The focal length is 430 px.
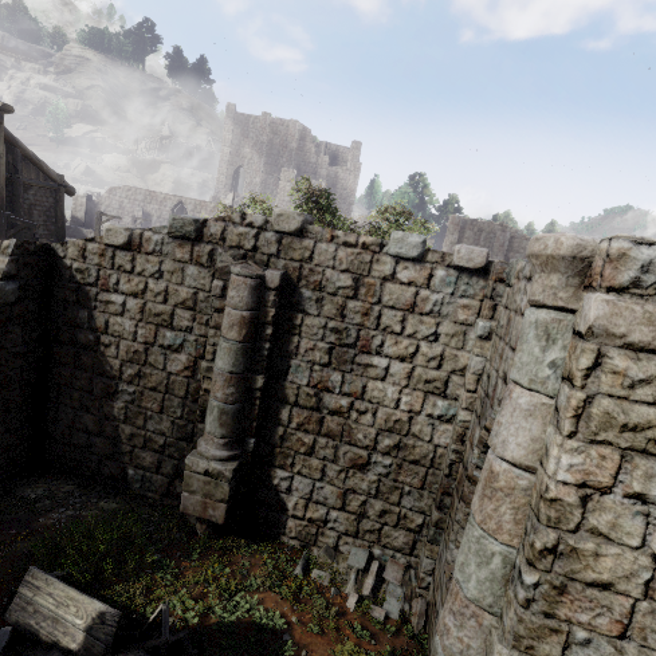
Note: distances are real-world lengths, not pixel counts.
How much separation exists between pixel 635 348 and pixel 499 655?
94.9 inches

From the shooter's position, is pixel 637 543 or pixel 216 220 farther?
pixel 216 220

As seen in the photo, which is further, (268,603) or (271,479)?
(271,479)

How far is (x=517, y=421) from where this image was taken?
3.29 m

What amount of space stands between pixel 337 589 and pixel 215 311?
577 centimetres

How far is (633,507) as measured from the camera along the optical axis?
279cm

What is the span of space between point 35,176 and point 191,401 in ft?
63.3

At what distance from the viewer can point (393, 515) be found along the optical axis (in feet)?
28.0

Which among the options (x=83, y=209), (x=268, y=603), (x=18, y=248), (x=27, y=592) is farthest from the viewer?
(x=83, y=209)

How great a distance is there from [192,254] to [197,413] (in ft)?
10.7

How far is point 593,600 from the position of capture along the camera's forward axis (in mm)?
2927

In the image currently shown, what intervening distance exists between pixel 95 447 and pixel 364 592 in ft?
21.8

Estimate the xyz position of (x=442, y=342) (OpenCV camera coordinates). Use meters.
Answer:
(2.12, 0.27, 7.87)

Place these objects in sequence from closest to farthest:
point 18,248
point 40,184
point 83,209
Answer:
point 18,248 → point 40,184 → point 83,209

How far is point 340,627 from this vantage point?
727 centimetres

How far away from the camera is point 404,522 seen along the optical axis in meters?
8.49

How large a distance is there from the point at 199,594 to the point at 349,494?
3.15 meters

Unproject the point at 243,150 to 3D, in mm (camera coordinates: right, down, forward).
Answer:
(-12253, -25943, 63026)

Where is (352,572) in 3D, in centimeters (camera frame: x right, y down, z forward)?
(49, 479, 847)

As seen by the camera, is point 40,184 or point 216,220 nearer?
point 216,220

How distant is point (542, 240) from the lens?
10.2 ft

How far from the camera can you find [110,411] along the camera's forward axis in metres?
9.75

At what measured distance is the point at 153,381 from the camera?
9387 mm
